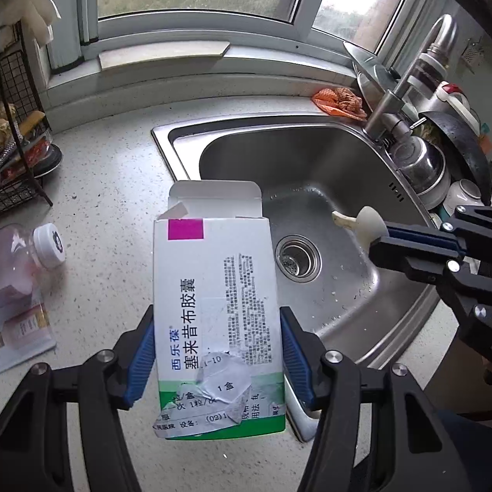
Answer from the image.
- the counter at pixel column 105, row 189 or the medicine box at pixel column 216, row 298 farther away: the counter
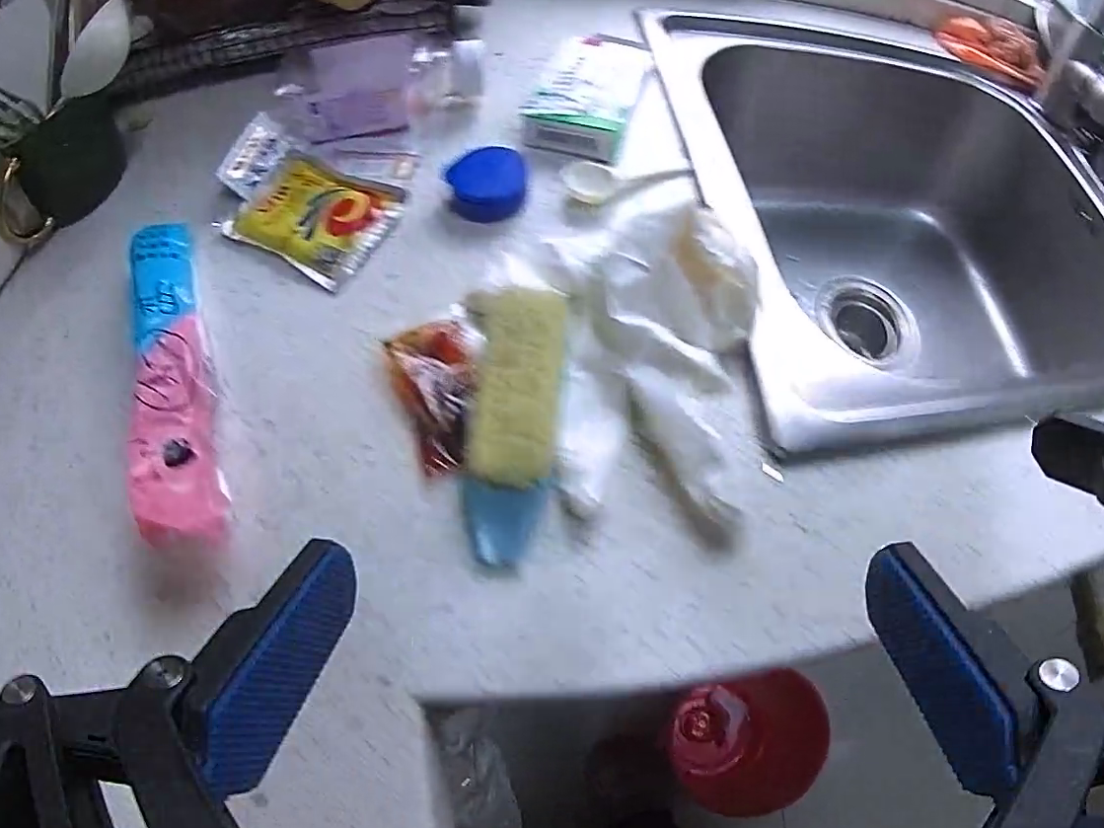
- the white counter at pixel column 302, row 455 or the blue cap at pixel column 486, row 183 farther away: the blue cap
